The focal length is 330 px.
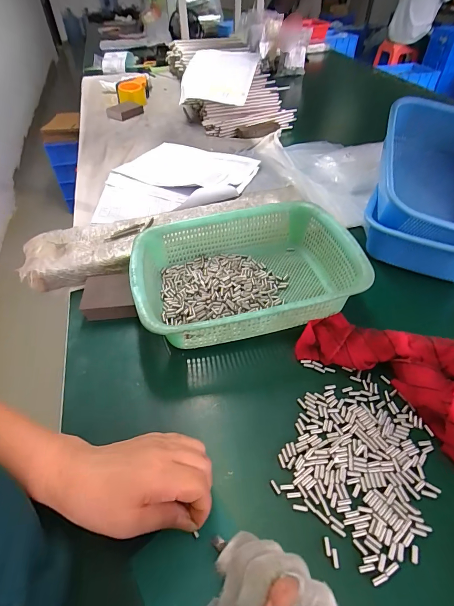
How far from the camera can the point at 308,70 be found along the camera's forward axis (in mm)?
1736

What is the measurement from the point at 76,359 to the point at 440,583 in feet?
1.410

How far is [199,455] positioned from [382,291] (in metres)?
0.433

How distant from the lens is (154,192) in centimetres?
72.2

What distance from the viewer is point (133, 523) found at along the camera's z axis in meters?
0.262

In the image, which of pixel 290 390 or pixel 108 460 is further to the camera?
pixel 290 390

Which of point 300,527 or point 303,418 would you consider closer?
point 300,527

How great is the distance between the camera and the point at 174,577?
10.99 inches

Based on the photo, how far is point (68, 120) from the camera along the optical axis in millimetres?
1630

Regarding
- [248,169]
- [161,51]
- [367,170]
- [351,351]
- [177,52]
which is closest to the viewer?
[351,351]

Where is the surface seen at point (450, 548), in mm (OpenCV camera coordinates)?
(191, 210, 285)

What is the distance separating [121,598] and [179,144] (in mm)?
893

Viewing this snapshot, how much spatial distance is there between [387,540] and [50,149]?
2043mm

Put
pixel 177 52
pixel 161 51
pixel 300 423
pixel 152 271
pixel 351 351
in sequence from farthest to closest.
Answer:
pixel 161 51 → pixel 177 52 → pixel 152 271 → pixel 351 351 → pixel 300 423

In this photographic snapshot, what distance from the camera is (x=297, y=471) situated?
330mm

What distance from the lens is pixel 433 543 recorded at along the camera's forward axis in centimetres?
28.8

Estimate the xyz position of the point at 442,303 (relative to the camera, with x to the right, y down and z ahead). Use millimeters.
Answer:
(352, 1, 542)

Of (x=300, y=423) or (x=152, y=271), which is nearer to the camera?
(x=300, y=423)

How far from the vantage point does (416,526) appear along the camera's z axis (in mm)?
296

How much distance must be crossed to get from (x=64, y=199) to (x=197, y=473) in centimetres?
200.1

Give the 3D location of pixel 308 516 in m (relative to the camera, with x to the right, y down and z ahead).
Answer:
(0.074, 0.195, 0.304)

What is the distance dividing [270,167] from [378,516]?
0.726m

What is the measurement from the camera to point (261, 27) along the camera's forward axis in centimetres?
138.5
